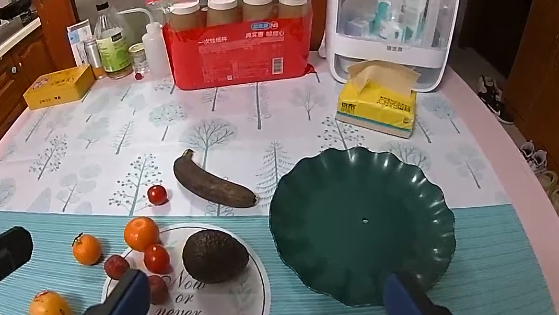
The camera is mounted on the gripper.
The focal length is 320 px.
- If the dark avocado were shoved sideways into the yellow tissue pack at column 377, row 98, which side of the dark avocado would take the hit, right or left, as the camera sees it?
(A) left
(B) right
- B
- If the image were mirrored left-to-right, which side would the dark avocado be on relative to the yellow tissue pack, left or right?
(A) right
(B) left
- A
- If a camera's view just spans the dark green scalloped bowl at column 354, row 216, would the yellow tissue pack at that same distance fit inside it too?
(A) yes
(B) no
- A
- Which of the dark avocado or the yellow tissue pack would throw a shadow covering less area if both stood equally far from a single light?
(A) the dark avocado
(B) the yellow tissue pack
- A
